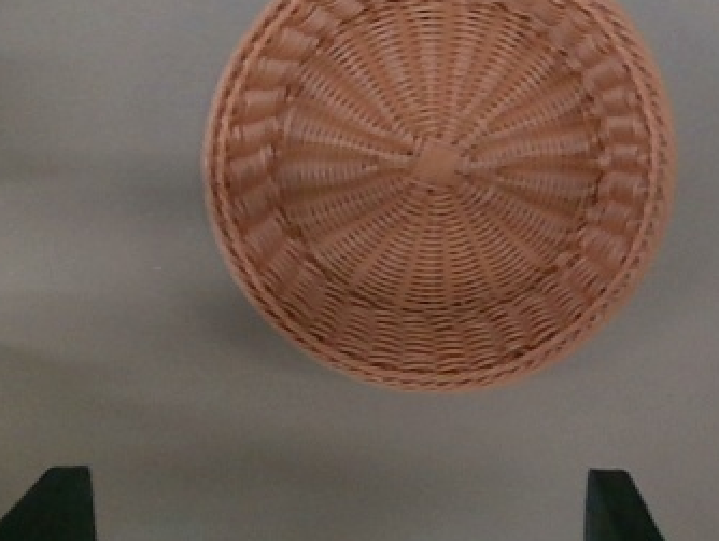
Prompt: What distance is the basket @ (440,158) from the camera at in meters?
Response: 0.56 m

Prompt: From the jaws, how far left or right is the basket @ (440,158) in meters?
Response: right 0.04 m

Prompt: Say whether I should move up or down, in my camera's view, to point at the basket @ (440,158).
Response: up

